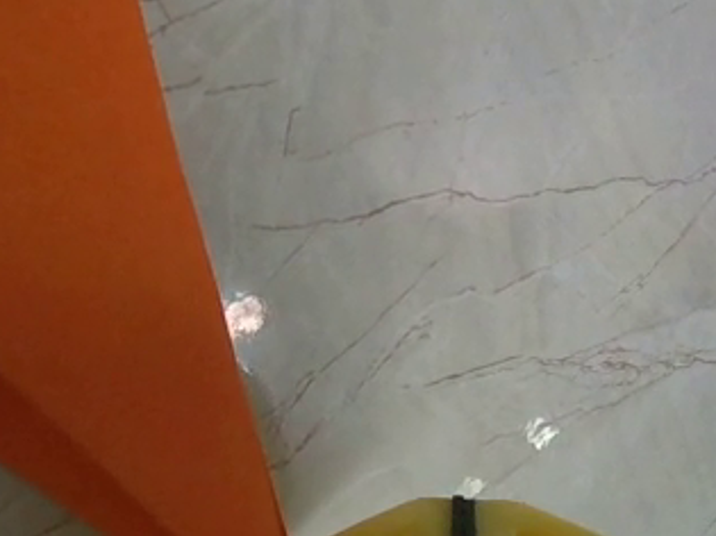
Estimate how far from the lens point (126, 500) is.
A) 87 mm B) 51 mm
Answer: A
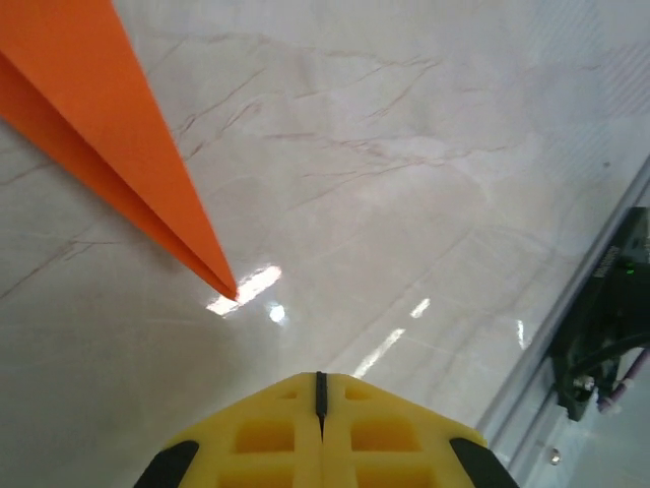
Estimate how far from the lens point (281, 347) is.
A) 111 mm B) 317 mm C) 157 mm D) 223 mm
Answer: A
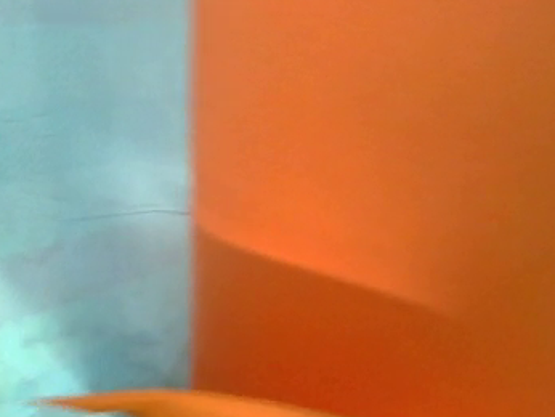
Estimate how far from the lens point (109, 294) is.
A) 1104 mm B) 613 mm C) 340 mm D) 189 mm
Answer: D
